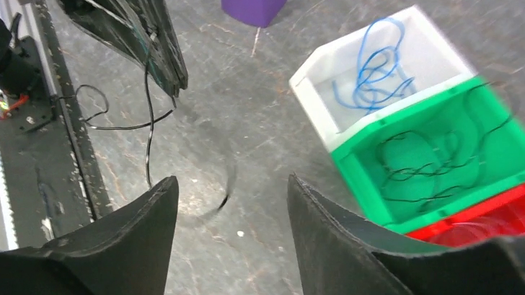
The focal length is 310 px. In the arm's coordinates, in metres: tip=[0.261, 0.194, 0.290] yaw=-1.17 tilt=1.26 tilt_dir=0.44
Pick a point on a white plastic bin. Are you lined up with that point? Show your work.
White plastic bin: pixel (433, 63)
Where the gripper would land, going straight down: (258, 236)
Gap right in the image ~ 0.235 m
Gap up in the image ~ 0.206 m
Image right, in the arm's axes = (cos(yaw), sin(yaw)) = (cos(-1.17), sin(-1.17)) = (0.390, -0.921)
Image up, in the arm's axes = (-sin(yaw), cos(yaw)) = (0.921, 0.390)
Move = gap right * image right + gap up * image up = 0.235 * (0.390, -0.921) + 0.206 * (0.921, 0.390) = (0.281, -0.136) m
Target = tip + move = (0.261, 0.194) + (0.281, -0.136) = (0.542, 0.058) m
Length of the move = sqrt(0.281**2 + (-0.136)**2) = 0.312 m
Lined up (within 0.02 m)? 0.312 >= 0.02, so no
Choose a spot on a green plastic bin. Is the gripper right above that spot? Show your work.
Green plastic bin: pixel (426, 163)
Where the gripper would land, going straight down: (258, 236)
Gap right in the image ~ 0.223 m
Gap up in the image ~ 0.087 m
Image right, in the arm's axes = (cos(yaw), sin(yaw)) = (cos(-1.17), sin(-1.17)) = (0.390, -0.921)
Image up, in the arm's axes = (-sin(yaw), cos(yaw)) = (0.921, 0.390)
Move = gap right * image right + gap up * image up = 0.223 * (0.390, -0.921) + 0.087 * (0.921, 0.390) = (0.167, -0.171) m
Target = tip + move = (0.261, 0.194) + (0.167, -0.171) = (0.428, 0.023) m
Length of the move = sqrt(0.167**2 + (-0.171)**2) = 0.239 m
Lined up (within 0.02 m)? 0.239 >= 0.02, so no
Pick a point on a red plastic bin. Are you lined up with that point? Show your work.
Red plastic bin: pixel (507, 216)
Where the gripper would land, going straight down: (258, 236)
Gap right in the image ~ 0.285 m
Gap up in the image ~ 0.015 m
Image right, in the arm's axes = (cos(yaw), sin(yaw)) = (cos(-1.17), sin(-1.17)) = (0.390, -0.921)
Image up, in the arm's axes = (-sin(yaw), cos(yaw)) = (0.921, 0.390)
Move = gap right * image right + gap up * image up = 0.285 * (0.390, -0.921) + 0.015 * (0.921, 0.390) = (0.125, -0.257) m
Target = tip + move = (0.261, 0.194) + (0.125, -0.257) = (0.386, -0.063) m
Length of the move = sqrt(0.125**2 + (-0.257)**2) = 0.286 m
Lined up (within 0.02 m)? 0.286 >= 0.02, so no
